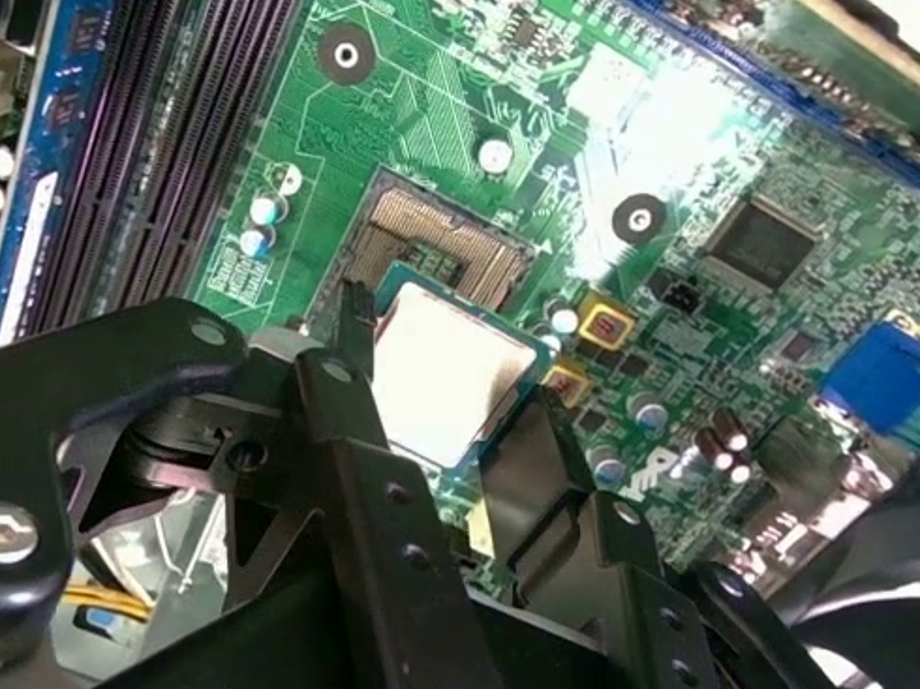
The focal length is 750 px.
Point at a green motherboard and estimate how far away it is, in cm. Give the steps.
Pixel: (635, 183)
Edge pixels: (289, 45), (845, 347)
Span in pixels = √((845 − 289)² + (347 − 45)²) = 633 px
Actual span ≈ 15.2 cm
Distance = focal length × actual span / span in pixels = 750 × 15.2 / 633 = 18.0 cm
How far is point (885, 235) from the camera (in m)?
0.17
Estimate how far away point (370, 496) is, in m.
0.09
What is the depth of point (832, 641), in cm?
15.5
